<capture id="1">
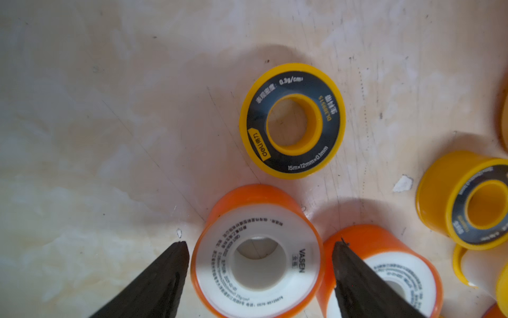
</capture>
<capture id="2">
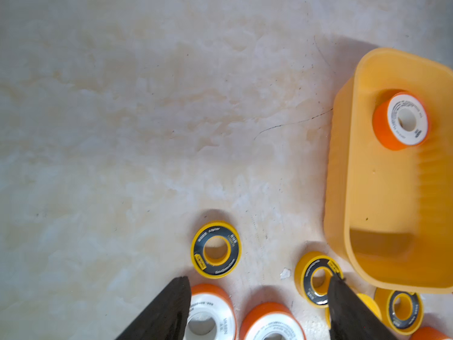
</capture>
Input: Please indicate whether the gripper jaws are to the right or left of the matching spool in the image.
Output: Left
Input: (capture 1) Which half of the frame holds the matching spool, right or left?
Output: Right
